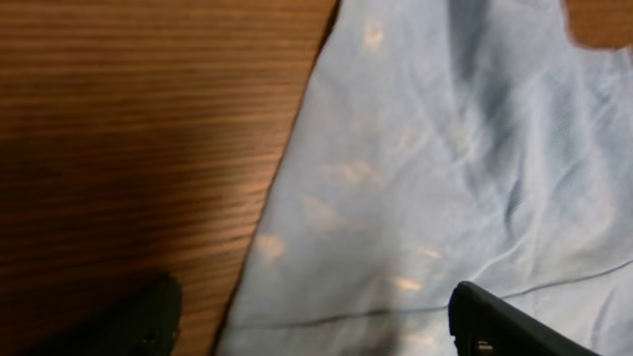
How far away does the surface at (328, 90) sit from the point where this was shot, in millimeters?
Answer: 118
How far is the surface at (424, 326) to the surface at (68, 68), in millimeters?
Answer: 154
Need depth of the surface at (68, 68) from the camera. Report lengths in millimeters.
Answer: 92
Could you tell me how far apart the surface at (452, 200) and the surface at (479, 33) really are, in millimeters?
Answer: 76
Depth reading at the surface at (412, 98), in millimeters?
Answer: 130
I want to know how far the surface at (412, 98) is from the surface at (298, 42). Report lengths in millimeters.
Answer: 51
In this photo, does the surface at (479, 33) lie less than 200 mm from the point the shot was taken from?
Answer: Yes
Determine whether the surface at (452, 200) or the surface at (298, 42) is closer to the camera.
Answer: surface at (298, 42)
